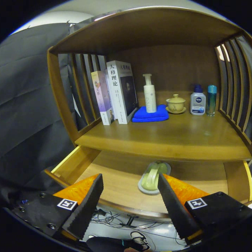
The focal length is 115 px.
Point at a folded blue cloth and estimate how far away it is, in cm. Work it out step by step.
Location: (150, 115)
Edges: (133, 115), (167, 111)
Span in the image = √((167 − 133)² + (115 − 111)²) = 34 px
Real span ≈ 12.6 cm
Depth = focal length × real span ÷ span in the image = 115 × 12.6 ÷ 34 = 42.6 cm
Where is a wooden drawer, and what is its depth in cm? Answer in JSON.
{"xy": [115, 182], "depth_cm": 31.5}
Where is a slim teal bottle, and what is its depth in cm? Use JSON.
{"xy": [211, 100], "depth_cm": 34.7}
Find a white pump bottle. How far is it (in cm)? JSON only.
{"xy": [150, 94], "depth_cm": 41.5}
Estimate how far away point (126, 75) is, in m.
0.38
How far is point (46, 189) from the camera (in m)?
0.57
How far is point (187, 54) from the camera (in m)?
0.34
